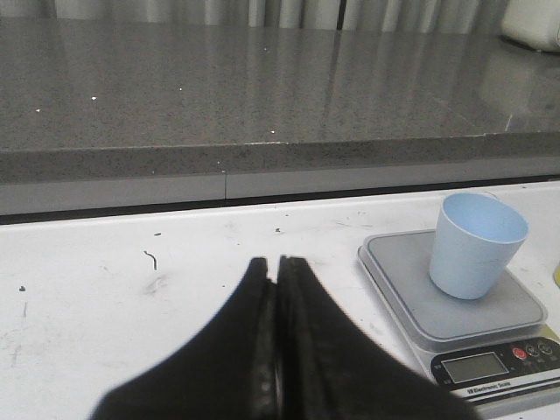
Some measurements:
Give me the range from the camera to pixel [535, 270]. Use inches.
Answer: 20.6 inches
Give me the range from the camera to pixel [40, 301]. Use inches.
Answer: 16.5 inches
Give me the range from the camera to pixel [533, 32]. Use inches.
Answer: 42.3 inches
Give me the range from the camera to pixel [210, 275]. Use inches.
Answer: 18.5 inches
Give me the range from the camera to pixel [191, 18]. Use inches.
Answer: 41.4 inches
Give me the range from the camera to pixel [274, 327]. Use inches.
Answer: 3.7 inches
